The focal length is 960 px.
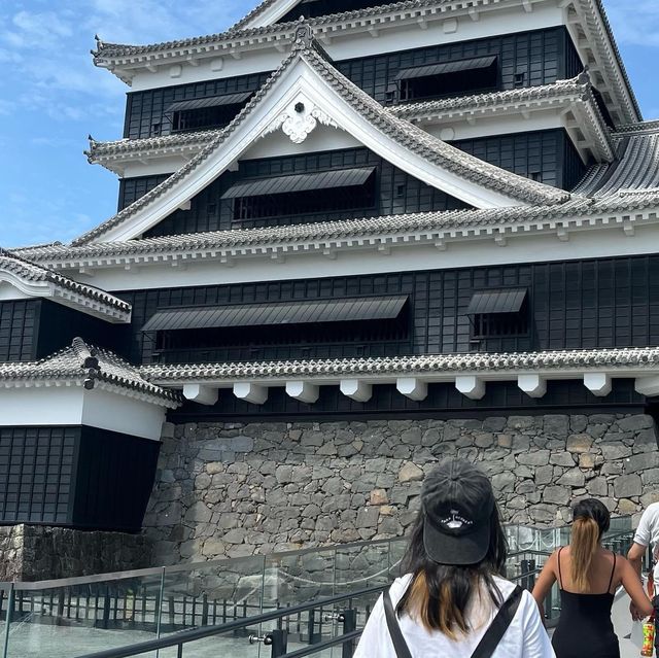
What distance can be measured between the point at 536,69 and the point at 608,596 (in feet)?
58.5

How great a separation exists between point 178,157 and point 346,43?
4.98 m

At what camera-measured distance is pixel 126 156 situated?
24.1m

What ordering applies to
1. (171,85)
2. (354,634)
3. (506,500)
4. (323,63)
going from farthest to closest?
1. (171,85)
2. (323,63)
3. (506,500)
4. (354,634)

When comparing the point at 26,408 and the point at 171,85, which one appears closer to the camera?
the point at 26,408

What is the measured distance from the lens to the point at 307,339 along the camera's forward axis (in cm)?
1864

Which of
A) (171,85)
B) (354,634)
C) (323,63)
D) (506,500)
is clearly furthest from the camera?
(171,85)

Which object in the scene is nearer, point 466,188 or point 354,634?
point 354,634

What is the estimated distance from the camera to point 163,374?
1870 centimetres

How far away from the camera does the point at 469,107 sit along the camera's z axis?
20578mm

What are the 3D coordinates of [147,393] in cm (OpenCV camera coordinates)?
(-346, 123, 1833)

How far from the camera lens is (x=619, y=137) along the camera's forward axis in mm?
23500

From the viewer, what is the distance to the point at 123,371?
18719mm

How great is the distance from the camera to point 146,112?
2547 cm

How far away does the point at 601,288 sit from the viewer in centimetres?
1652

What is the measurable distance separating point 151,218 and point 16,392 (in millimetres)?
4949

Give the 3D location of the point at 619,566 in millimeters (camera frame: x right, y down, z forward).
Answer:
(1637, 1343, 5438)

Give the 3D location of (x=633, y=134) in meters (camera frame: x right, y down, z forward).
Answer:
(7.38, -4.72, 23.36)

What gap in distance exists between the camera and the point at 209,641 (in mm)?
7551

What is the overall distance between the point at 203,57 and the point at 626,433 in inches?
584

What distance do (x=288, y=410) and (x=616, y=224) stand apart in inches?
271

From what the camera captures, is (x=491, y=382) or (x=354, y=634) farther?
(x=491, y=382)

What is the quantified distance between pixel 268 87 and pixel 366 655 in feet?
60.2
